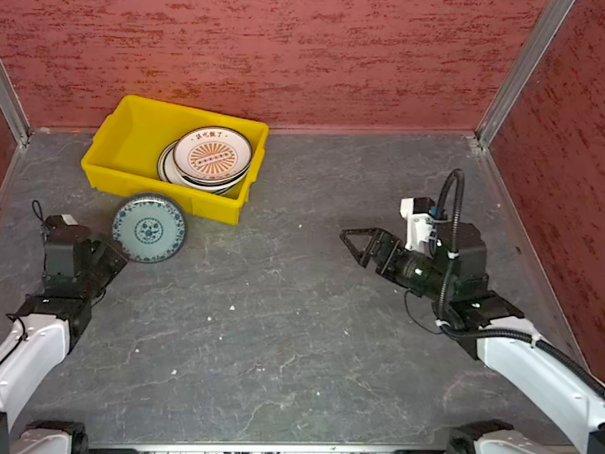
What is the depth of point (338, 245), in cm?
103.4
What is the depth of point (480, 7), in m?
1.02
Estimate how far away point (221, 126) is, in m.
1.16
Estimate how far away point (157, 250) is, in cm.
92.2
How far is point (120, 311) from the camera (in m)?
0.94
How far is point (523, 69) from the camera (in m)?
1.12
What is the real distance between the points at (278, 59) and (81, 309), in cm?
70.8
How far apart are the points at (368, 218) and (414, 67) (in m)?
0.37
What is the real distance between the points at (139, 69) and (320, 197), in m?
0.52
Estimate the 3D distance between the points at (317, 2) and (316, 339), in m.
0.67
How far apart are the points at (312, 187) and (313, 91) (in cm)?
24.0
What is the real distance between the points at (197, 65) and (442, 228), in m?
0.67
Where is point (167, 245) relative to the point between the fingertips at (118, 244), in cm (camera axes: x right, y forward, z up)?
8.9, 2.5, -0.5
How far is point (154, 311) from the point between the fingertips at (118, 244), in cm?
15.0
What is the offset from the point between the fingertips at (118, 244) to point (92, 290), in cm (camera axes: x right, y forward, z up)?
0.3, -17.5, -4.5
